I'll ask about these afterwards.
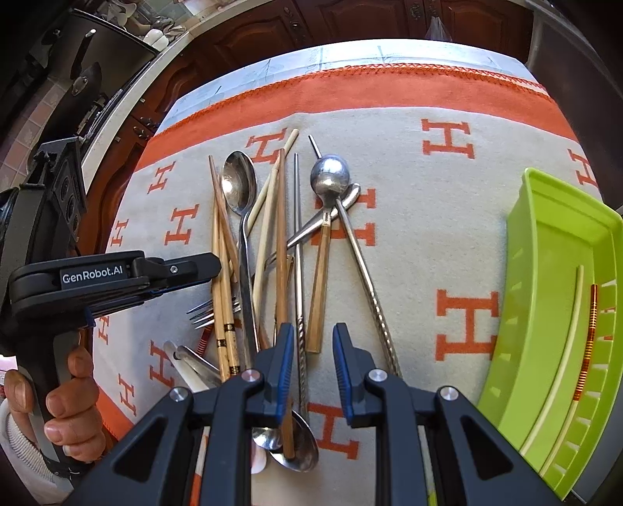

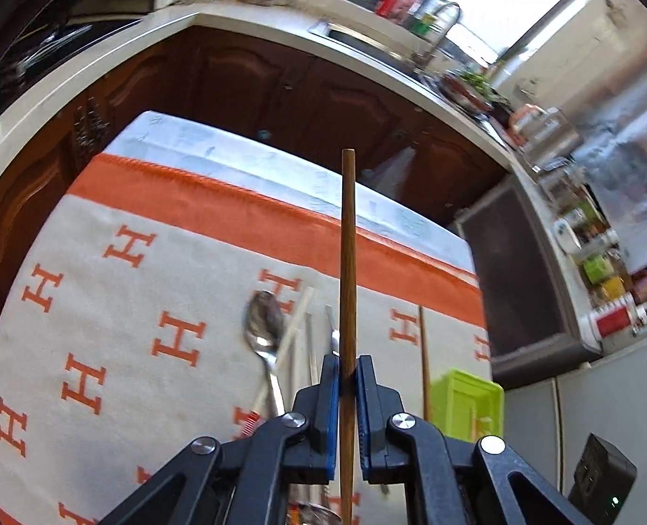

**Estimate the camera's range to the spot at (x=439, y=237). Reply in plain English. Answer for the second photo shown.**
Its depth is about 49.7 cm.

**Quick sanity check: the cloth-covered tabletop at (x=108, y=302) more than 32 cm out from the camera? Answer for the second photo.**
No

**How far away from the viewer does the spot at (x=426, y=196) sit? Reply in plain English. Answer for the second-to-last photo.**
Approximately 14.8 cm.

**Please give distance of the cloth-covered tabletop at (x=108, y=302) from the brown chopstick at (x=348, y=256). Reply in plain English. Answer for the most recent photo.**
My estimate is 24.3 cm.

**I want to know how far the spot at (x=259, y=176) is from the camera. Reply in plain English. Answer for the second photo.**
That's 38.2 cm.

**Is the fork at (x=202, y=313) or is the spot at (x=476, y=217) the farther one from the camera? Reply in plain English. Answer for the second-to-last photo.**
I'd go with the fork at (x=202, y=313).

